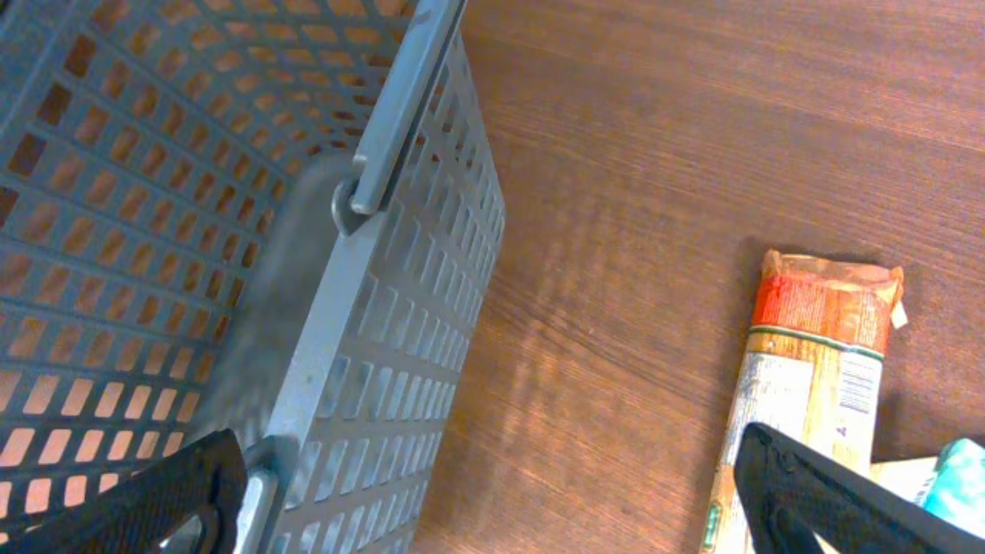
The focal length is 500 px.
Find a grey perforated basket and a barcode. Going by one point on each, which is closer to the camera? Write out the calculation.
Grey perforated basket: pixel (227, 128), depth: about 39.7 cm
Barcode: pixel (859, 379), depth: about 33.2 cm
Comparison: 33.2 < 39.7
Answer: barcode
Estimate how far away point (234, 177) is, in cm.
42.0
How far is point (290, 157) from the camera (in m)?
0.472
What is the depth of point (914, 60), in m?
0.419
